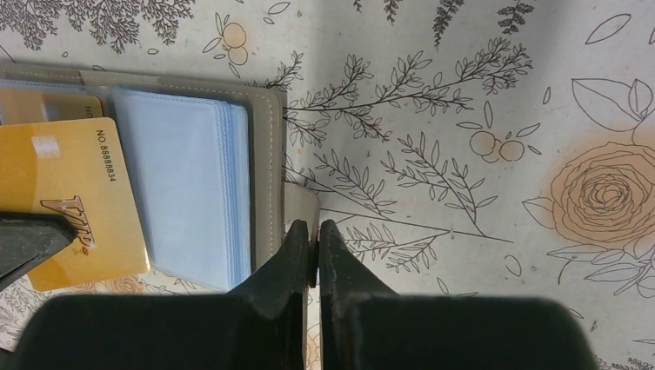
Prompt: Check: pixel [365, 200] nearer than 0.3 m to camera? Reply YES or NO.
Response: YES

Prompt: Range to pixel [110, 284] (meters)? Roughly is fine. Tell me briefly.
Response: The z-distance from the camera to pixel [110, 284] is 0.23 m.

Prompt: In three-dimensional space, how far apart are pixel [10, 115] and pixel [104, 199] (meters)? Roughly is fine. Tell me briefly.
Response: The direct distance between pixel [10, 115] and pixel [104, 199] works out to 0.07 m.

Prompt: how far away is pixel [10, 115] from the camera in this shot
Report lengths in meters. Roughly is fine. Tell me briefly.
Response: From the lens, pixel [10, 115] is about 0.18 m away.

